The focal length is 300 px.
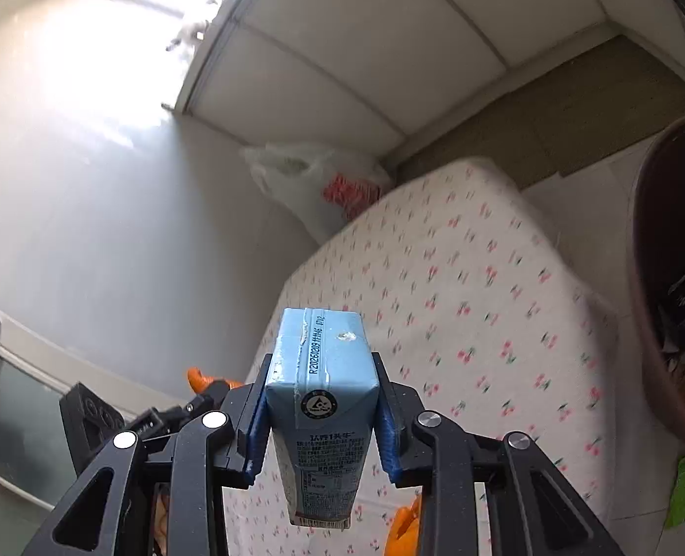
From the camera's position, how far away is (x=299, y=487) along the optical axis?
105 mm

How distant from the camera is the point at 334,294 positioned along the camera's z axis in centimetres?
49.0

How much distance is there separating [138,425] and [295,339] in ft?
0.532

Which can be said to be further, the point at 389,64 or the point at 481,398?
the point at 389,64

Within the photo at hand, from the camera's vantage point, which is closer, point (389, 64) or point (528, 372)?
point (528, 372)

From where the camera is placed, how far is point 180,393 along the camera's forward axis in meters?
0.644

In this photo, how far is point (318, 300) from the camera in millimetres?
528

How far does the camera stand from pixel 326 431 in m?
0.094

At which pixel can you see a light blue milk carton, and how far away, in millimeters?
(324,400), 90 millimeters

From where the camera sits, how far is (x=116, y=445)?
2.29 inches

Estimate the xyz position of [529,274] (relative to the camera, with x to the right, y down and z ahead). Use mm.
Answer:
(168, -5, 236)

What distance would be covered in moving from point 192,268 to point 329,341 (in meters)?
0.769

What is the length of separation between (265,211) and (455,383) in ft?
2.814

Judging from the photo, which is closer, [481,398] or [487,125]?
[481,398]

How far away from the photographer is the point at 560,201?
480 millimetres

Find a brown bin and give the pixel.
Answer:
[669,287]

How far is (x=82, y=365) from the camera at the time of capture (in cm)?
42.0

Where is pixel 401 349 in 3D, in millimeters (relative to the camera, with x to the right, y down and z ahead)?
(65, 79, 325)

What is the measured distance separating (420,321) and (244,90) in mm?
886
